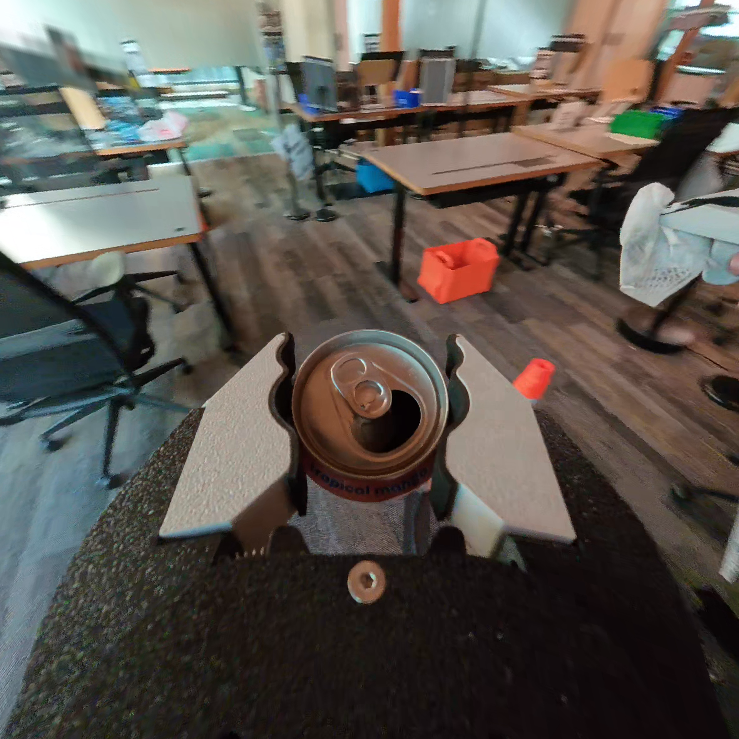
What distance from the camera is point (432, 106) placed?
2.842 meters

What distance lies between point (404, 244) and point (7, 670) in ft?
9.926

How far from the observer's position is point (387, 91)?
3.057m

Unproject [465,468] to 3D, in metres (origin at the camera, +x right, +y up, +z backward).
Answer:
(0.023, -0.023, -0.073)

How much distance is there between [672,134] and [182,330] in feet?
10.005

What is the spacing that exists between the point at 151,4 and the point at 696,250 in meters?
5.500

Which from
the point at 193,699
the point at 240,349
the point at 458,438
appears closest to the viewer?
the point at 193,699

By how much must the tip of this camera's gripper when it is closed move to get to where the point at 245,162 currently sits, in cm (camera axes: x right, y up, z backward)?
(-170.5, 283.5, -411.8)

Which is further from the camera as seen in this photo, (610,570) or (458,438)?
(458,438)

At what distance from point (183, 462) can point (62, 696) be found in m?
0.039

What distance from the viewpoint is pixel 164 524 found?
0.062 metres

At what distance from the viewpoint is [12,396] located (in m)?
1.033

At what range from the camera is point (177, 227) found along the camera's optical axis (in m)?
1.270

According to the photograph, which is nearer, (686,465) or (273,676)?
(273,676)

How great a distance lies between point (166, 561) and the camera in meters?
0.056

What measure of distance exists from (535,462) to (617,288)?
2.913 m

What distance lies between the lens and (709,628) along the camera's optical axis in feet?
3.266

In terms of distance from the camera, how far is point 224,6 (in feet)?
11.523

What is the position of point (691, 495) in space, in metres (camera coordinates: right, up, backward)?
(1.323, -0.518, -1.275)

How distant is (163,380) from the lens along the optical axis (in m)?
1.666

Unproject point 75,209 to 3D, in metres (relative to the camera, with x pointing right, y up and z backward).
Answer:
(-1.316, 0.717, -1.386)

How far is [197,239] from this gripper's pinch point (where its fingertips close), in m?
1.397

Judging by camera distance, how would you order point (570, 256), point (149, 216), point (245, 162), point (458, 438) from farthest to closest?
point (245, 162) > point (570, 256) > point (149, 216) > point (458, 438)

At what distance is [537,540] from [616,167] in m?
2.846

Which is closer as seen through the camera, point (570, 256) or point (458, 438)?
point (458, 438)

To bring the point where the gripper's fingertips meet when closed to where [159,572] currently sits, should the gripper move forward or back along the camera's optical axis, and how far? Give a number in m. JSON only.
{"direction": "back", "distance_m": 0.098}

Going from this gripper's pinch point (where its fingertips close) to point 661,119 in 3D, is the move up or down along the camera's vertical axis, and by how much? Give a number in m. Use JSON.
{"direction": "up", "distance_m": 1.517}
